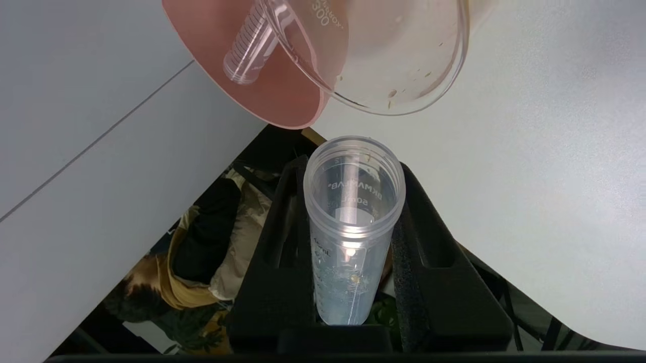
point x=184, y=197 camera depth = 66.9 cm
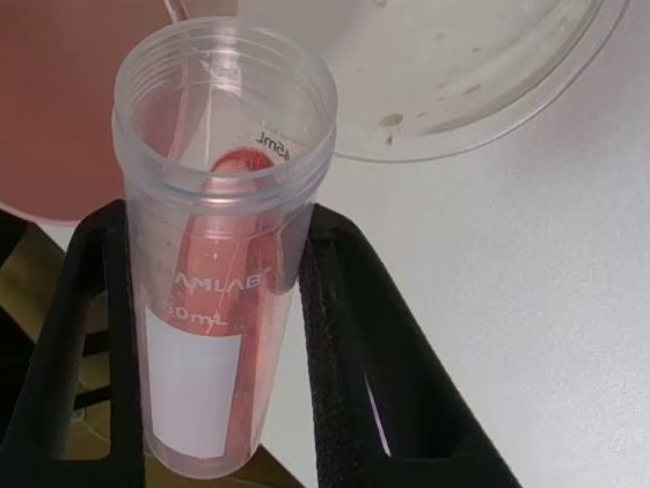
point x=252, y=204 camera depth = 10.3 cm
